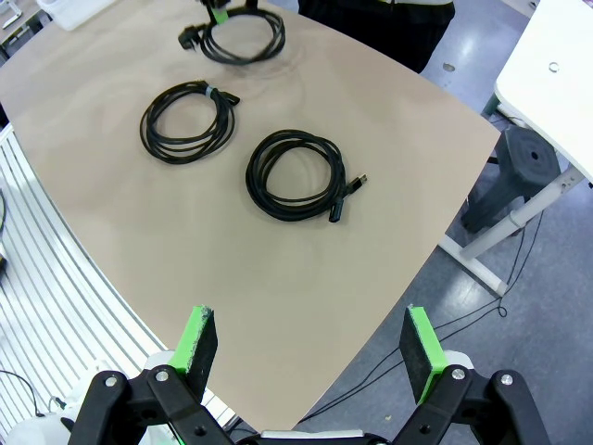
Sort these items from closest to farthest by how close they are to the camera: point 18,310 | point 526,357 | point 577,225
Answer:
point 18,310 < point 526,357 < point 577,225

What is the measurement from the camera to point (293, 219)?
42.9 cm

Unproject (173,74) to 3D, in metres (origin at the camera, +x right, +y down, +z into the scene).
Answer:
(-0.231, -0.288, 0.542)

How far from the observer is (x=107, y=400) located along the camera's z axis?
75 mm

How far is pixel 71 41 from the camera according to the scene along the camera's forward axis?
2.034 feet

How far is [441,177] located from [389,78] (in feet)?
0.68

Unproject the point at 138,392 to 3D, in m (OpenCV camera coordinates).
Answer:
(-0.049, 0.050, 0.086)

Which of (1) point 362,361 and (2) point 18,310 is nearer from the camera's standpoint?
(2) point 18,310

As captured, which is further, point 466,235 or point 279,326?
point 466,235

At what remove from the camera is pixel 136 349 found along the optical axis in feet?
1.68

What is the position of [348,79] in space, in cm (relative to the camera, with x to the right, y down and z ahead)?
(8.6, -25.9, 52.7)

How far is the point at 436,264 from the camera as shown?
4.372ft

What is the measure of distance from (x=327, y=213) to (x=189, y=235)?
18.7cm

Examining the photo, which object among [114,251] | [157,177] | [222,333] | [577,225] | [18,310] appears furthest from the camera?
[577,225]

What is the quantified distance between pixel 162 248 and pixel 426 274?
115.7 cm

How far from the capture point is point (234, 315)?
396 mm

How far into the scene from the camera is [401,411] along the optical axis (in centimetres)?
112.7

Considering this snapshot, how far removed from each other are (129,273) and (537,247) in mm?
1679

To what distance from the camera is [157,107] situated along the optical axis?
499mm

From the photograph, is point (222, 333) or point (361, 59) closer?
point (222, 333)

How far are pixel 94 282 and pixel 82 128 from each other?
293mm

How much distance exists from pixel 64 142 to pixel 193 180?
0.991 feet

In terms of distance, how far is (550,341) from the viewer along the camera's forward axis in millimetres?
1176
